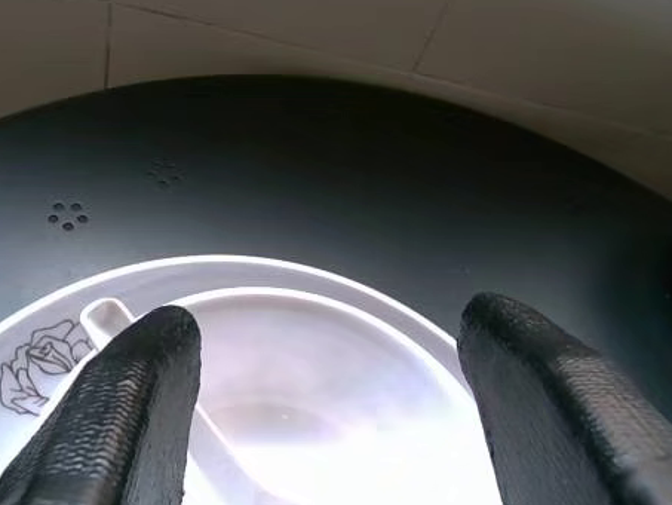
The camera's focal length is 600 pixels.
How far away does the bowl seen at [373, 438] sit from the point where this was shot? about 0.196 m
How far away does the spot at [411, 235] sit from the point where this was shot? about 0.313 m
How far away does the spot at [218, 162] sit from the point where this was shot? about 0.303 m
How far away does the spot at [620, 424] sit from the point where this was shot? about 0.064 m
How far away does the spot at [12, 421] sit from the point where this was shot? about 0.169 m
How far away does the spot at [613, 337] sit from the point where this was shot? about 0.316 m
